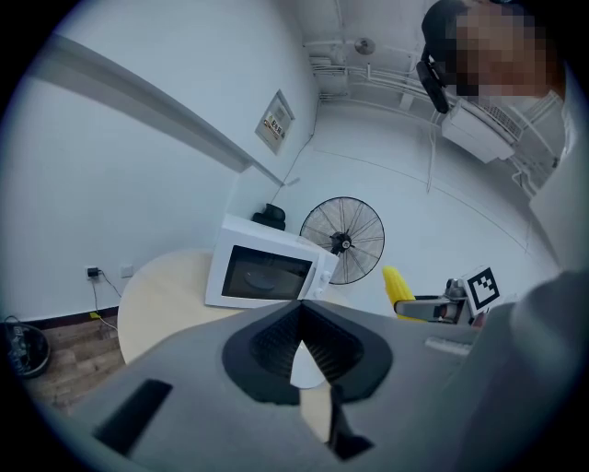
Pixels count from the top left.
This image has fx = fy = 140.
<question>What depth would a depth sensor at the camera report for the point at x=250, y=114?</question>
<answer>89.8 centimetres</answer>
<question>Report the point-to-point distance between the point at x=173, y=276 and the point at x=240, y=147.</question>
<answer>103.2 centimetres</answer>
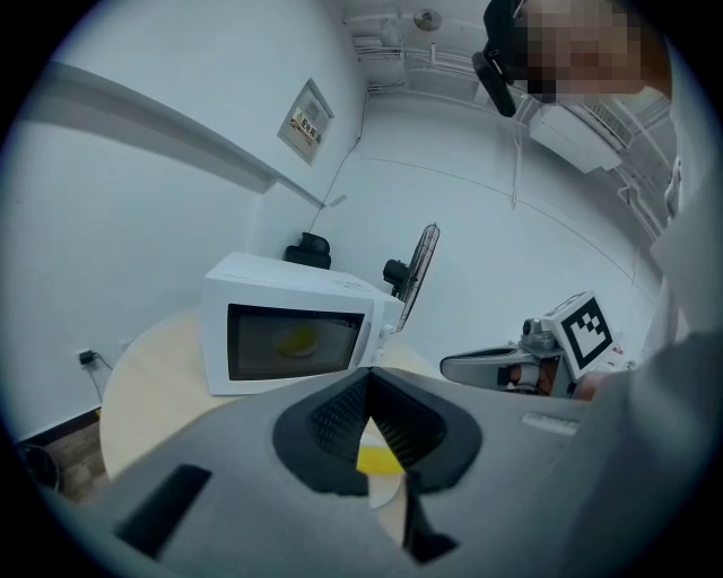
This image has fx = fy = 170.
<question>What depth would a depth sensor at the camera report for the point at x=305, y=273?</question>
<answer>42.5 centimetres</answer>
<question>Report the point-to-point distance between the point at x=391, y=297 and the point at x=441, y=336.</question>
<answer>136.8 centimetres</answer>
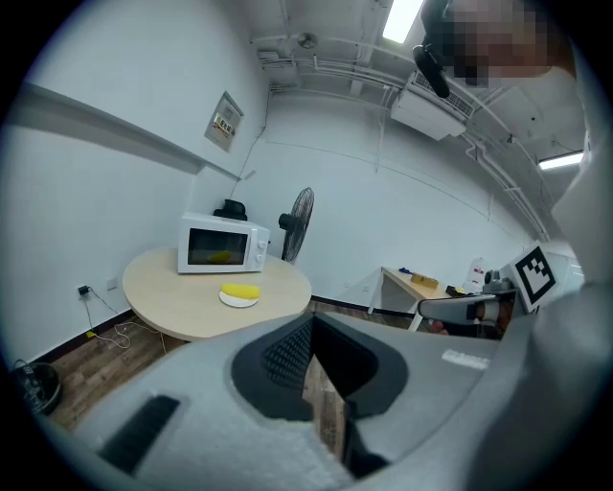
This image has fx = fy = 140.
<question>What depth would a depth sensor at the camera report for the point at x=341, y=282?</question>
<answer>200.2 centimetres</answer>
<question>Report the point-to-point distance between the point at x=206, y=282 and the point at x=341, y=282.</question>
<answer>175.8 centimetres</answer>
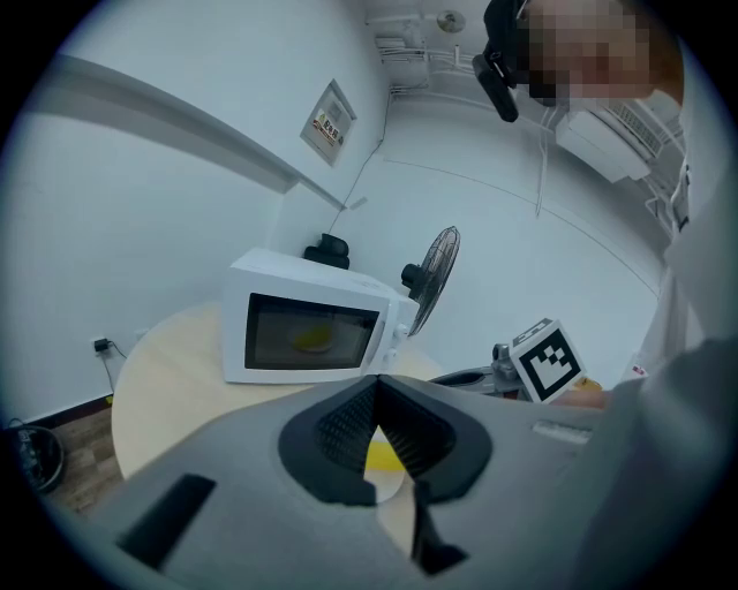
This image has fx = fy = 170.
<question>What depth would a depth sensor at the camera report for the point at x=390, y=157?</question>
<answer>154.1 centimetres</answer>
<question>Report the point-to-point distance between the point at x=322, y=358 and the point at x=390, y=157.</question>
<answer>197.5 centimetres</answer>
